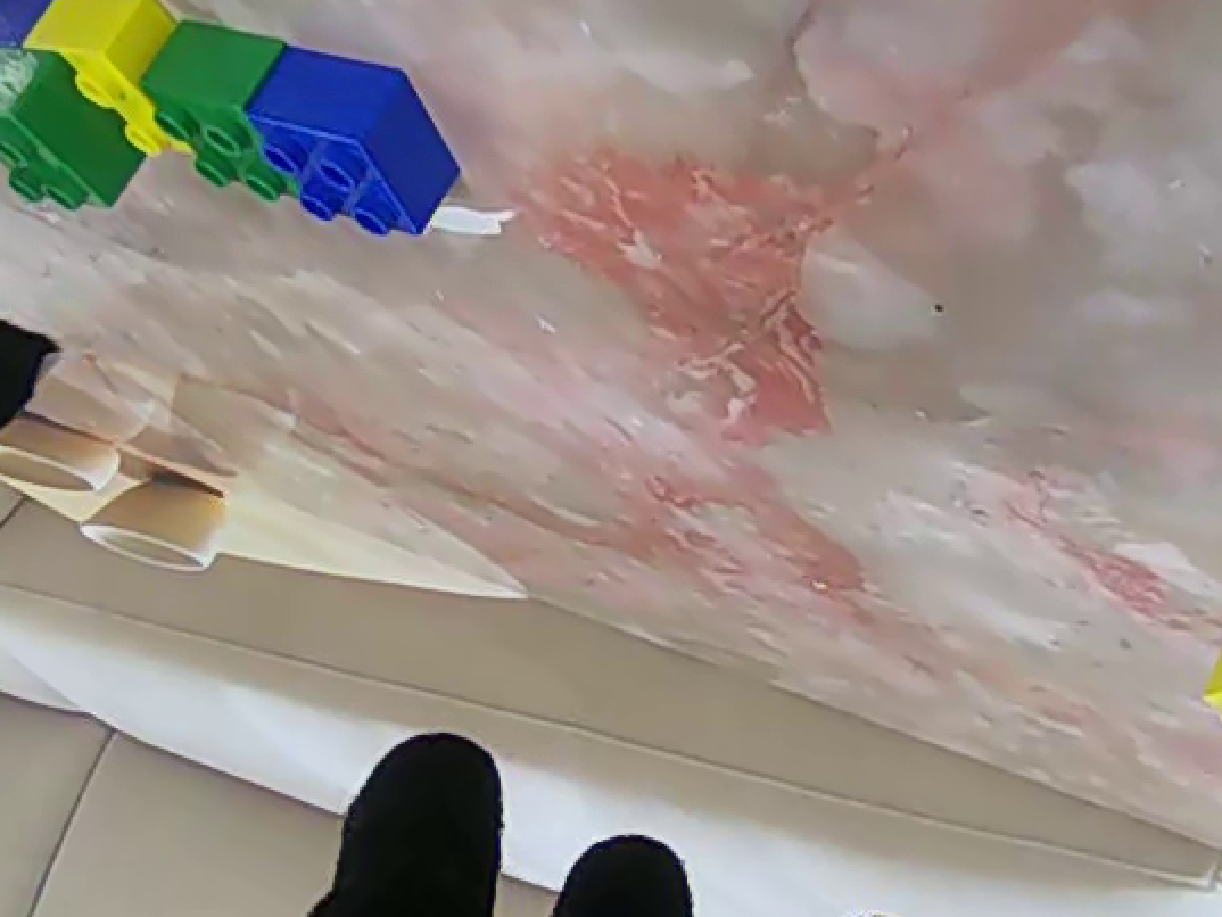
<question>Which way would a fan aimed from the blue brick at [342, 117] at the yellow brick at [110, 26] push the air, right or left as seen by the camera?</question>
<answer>Left.</answer>
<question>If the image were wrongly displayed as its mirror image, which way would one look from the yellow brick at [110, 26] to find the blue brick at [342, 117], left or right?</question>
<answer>Left.</answer>
